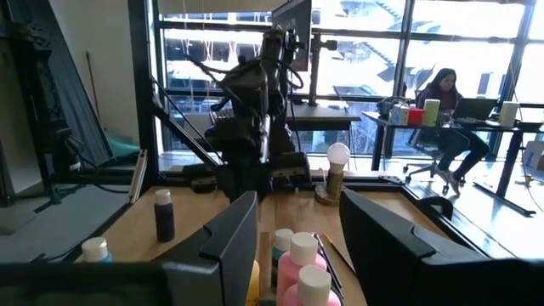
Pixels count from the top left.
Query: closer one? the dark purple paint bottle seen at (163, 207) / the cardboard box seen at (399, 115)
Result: The dark purple paint bottle.
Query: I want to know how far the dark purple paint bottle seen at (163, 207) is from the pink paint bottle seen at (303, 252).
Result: 0.347 m.
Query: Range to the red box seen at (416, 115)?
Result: 2.317 m.
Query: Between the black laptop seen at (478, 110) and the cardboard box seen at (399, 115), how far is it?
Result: 0.840 m.
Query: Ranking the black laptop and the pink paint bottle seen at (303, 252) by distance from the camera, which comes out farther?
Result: The black laptop.
